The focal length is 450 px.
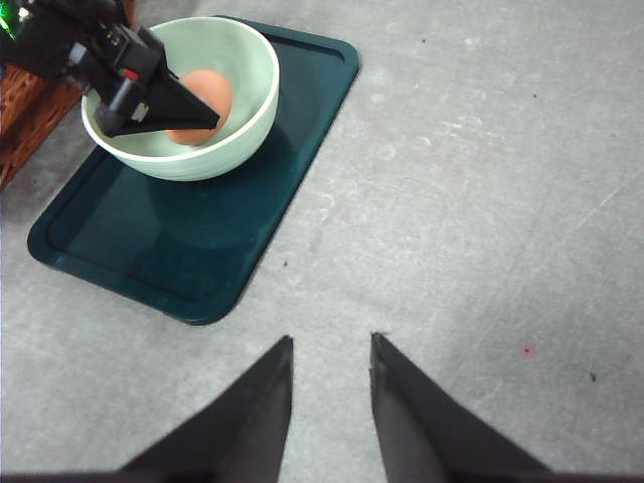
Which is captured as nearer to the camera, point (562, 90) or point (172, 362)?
point (172, 362)

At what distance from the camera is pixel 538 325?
27.6 centimetres

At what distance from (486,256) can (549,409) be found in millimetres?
97

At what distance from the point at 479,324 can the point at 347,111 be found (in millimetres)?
195

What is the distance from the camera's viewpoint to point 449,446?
0.238ft

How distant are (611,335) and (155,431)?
0.891 feet

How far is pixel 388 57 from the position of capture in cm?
39.3

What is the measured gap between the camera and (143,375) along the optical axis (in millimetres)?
278

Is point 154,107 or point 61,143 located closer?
point 154,107

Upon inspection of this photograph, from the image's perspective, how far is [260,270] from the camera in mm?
306

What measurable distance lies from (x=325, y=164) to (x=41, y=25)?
18.9 centimetres

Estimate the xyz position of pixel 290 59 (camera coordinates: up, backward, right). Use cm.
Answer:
(15.6, -39.5, -3.5)

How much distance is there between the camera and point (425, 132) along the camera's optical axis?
352 millimetres

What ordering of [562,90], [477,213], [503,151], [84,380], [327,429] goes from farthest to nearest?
[562,90] → [503,151] → [477,213] → [84,380] → [327,429]

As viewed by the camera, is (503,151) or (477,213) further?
(503,151)

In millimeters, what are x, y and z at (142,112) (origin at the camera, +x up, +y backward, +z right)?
(79, -283, -117)

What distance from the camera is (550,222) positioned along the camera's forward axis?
12.12 inches

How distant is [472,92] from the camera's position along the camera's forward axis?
36.8 cm

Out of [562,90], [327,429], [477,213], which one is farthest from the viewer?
[562,90]

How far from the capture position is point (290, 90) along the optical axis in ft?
1.241

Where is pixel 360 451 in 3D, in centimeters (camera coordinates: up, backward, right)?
(-11.6, -25.1, 1.6)

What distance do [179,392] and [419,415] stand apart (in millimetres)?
225

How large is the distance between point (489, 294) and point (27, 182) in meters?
0.350
